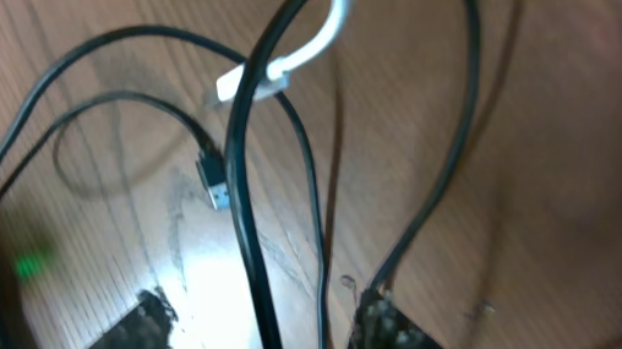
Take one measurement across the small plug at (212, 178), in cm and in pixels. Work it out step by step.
Actual size ~ 3.5 cm
Opposite edges: (208, 152), (217, 210)
Size in pixels = sqrt((217 - 208)**2 + (210 - 152)**2) = 59 px
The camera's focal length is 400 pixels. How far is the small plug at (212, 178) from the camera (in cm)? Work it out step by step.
Depth = focal length * actual size / size in pixels = 400 * 3.5 / 59 = 23.7 cm
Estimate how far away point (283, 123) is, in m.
0.23
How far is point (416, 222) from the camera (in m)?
0.20
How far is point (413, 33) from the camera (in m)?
0.21
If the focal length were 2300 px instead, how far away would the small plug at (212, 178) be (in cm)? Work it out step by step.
Depth = focal length * actual size / size in pixels = 2300 * 3.5 / 59 = 136.4 cm
